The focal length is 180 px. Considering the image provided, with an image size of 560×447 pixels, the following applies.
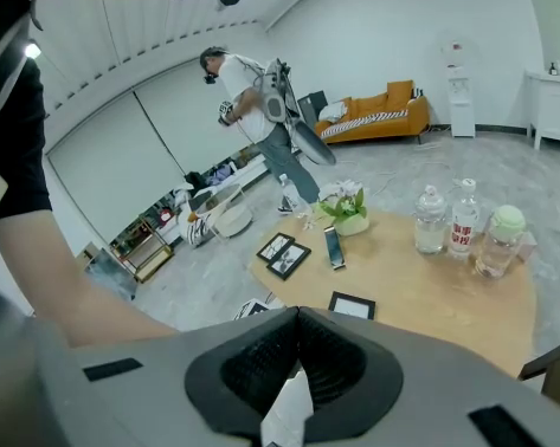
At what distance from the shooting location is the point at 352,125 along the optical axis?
92.57 inches

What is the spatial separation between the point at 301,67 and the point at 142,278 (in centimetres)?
457.7

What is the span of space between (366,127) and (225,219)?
2241 millimetres

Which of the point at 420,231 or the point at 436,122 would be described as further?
the point at 436,122

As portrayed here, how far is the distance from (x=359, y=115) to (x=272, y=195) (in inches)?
74.64

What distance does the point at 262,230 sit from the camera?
192.4cm

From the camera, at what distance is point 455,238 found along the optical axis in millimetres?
319

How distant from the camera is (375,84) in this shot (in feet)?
6.842

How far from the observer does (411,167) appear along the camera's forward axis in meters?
1.480

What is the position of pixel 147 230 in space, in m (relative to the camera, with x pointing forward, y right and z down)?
(2.611, -2.146, 0.106)

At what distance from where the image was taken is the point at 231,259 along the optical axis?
1786mm

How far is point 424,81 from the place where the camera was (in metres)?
1.527

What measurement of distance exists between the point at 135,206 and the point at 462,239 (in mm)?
3679

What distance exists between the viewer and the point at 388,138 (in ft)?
7.379

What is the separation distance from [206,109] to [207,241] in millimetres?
2293

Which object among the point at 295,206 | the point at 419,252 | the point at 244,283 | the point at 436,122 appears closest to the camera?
the point at 419,252

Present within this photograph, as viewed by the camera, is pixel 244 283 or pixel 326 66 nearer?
pixel 244 283

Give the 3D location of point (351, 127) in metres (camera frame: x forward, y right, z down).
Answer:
(2.366, 1.039, -1.463)

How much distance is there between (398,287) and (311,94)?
138.70 inches

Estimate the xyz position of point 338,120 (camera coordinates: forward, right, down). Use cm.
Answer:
(271.2, 95.9, -178.8)

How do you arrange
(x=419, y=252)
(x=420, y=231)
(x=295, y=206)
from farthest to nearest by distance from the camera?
(x=295, y=206)
(x=419, y=252)
(x=420, y=231)

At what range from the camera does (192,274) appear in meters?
1.926

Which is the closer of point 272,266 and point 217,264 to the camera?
point 272,266
